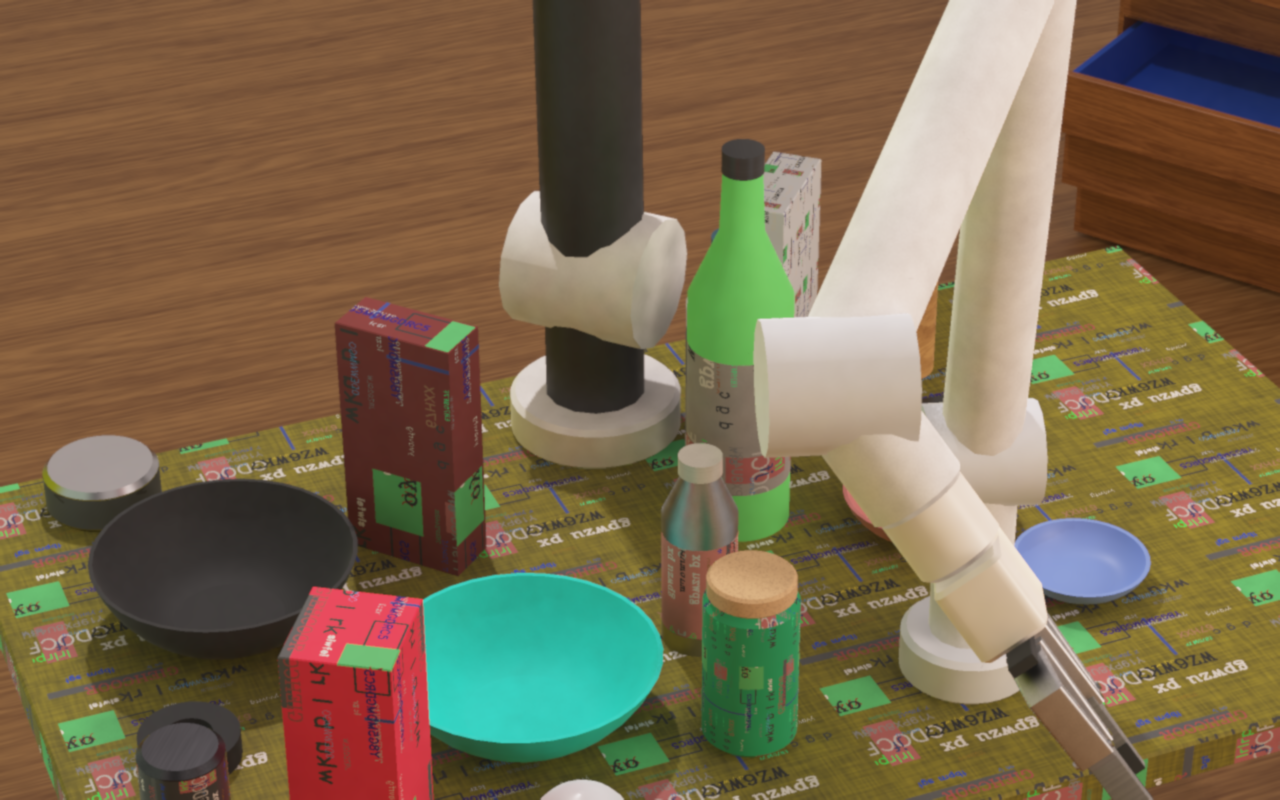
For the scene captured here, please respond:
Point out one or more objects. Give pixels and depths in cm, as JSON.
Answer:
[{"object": "bowl", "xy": [534, 664], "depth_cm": 202.6}]

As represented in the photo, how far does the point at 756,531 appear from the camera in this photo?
2.16 metres

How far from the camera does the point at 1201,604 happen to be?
2092 millimetres

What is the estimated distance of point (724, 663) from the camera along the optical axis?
1.91 m

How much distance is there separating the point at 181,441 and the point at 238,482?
4.342 feet

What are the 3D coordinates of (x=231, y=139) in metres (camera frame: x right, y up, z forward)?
(-0.562, 0.358, 4.079)

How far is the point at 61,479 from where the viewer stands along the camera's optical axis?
2171 millimetres

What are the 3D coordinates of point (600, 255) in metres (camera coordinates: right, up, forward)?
(-0.029, 0.106, 2.168)

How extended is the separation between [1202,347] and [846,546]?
412 millimetres

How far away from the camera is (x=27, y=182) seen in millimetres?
3974

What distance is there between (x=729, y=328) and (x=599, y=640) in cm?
23.7

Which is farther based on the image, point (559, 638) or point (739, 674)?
point (559, 638)

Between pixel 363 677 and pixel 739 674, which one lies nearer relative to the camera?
pixel 363 677

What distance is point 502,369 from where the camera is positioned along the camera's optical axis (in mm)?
3559

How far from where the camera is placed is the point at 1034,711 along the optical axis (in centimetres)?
146.0

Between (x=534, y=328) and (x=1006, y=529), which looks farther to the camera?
(x=534, y=328)

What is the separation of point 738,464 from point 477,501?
0.619 ft

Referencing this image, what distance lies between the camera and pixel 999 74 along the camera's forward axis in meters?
1.58
